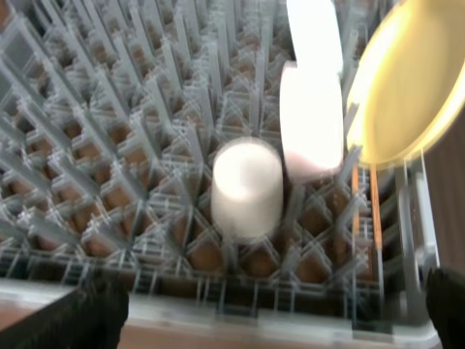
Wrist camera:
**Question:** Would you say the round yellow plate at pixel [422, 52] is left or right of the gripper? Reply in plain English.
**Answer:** Horizontally, the round yellow plate is offset from the gripper to the right.

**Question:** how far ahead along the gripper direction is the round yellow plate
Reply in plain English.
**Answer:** The axial distance from the jaws to the round yellow plate is 10.6 in.

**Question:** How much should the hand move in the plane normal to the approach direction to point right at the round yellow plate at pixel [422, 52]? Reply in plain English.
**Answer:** The sideways and vertical offset from the gripper's axis to the round yellow plate at pixel [422, 52] is 6.0 in right and 1.7 in up.

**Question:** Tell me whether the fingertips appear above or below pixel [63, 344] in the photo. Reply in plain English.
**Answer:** In the photo, the fingertips are above pixel [63, 344].

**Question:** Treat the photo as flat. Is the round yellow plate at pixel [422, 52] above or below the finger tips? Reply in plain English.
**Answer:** In the photo, the round yellow plate at pixel [422, 52] is above the finger tips.

